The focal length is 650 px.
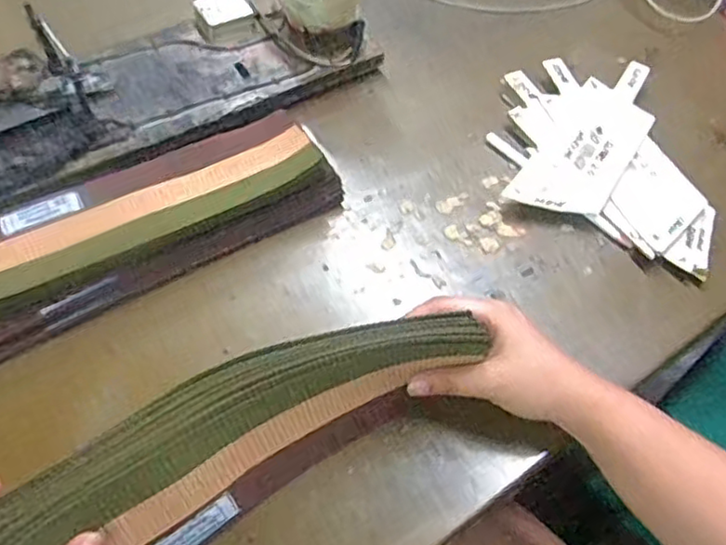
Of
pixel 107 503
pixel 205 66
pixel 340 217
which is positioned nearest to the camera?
pixel 107 503

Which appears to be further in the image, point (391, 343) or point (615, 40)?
point (615, 40)

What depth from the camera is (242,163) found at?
52.7cm

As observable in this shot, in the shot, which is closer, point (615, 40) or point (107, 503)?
point (107, 503)

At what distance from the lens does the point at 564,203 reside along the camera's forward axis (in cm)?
54.9

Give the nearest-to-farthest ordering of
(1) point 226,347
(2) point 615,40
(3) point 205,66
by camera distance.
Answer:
(1) point 226,347
(3) point 205,66
(2) point 615,40

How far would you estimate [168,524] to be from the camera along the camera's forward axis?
39.4 centimetres

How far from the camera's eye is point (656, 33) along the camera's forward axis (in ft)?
2.361

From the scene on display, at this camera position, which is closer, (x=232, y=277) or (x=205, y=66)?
(x=232, y=277)

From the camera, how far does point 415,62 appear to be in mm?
684

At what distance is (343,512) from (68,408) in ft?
0.662

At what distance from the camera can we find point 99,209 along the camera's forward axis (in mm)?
507

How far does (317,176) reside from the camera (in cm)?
54.6

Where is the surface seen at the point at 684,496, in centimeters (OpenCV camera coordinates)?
(18.9, 13.0, 38.1)

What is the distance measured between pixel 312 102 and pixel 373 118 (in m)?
0.061

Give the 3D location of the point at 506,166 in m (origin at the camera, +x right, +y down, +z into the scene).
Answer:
(0.132, -0.098, 0.586)

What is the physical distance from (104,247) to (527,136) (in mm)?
378

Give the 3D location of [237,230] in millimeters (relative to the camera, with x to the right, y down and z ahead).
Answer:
(-100, -36, 534)

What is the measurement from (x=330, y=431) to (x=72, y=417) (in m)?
0.176

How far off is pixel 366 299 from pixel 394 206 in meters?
0.097

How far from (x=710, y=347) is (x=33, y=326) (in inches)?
31.12

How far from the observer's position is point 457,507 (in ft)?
1.404

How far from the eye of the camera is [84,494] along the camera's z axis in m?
0.373
